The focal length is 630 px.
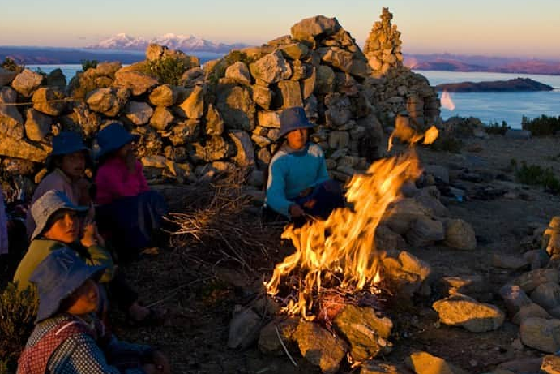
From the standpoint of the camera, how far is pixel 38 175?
23.1 ft

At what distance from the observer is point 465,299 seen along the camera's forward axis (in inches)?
202

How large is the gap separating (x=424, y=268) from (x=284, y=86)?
4.03 metres

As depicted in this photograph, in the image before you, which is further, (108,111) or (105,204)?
(108,111)

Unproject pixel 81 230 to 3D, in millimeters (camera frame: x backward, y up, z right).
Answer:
(-4430, -312, -1416)

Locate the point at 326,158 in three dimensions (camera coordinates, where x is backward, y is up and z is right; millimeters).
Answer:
(-9529, 424, 684)

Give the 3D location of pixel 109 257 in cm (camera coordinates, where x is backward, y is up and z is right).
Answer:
(-483, -55, -132)

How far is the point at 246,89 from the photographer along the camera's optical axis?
8.69 meters

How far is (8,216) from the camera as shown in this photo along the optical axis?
19.6ft

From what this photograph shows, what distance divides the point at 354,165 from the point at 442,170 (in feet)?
6.57

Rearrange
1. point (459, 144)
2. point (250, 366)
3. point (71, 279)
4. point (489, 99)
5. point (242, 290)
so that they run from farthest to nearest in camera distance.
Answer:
point (489, 99) → point (459, 144) → point (242, 290) → point (250, 366) → point (71, 279)

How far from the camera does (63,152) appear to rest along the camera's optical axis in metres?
5.26

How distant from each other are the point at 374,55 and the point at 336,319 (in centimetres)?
1826

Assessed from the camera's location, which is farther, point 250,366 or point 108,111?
point 108,111

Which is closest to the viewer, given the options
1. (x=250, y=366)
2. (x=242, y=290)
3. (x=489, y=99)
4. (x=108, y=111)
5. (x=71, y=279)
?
(x=71, y=279)

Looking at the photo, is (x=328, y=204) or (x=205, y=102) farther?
(x=205, y=102)

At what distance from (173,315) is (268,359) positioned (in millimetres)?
932

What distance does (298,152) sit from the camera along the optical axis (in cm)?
661

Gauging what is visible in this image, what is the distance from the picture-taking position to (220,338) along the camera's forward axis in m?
4.93

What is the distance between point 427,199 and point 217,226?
3.44m

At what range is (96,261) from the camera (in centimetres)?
468

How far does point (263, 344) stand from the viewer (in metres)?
4.72

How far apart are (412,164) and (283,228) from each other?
15.3 ft
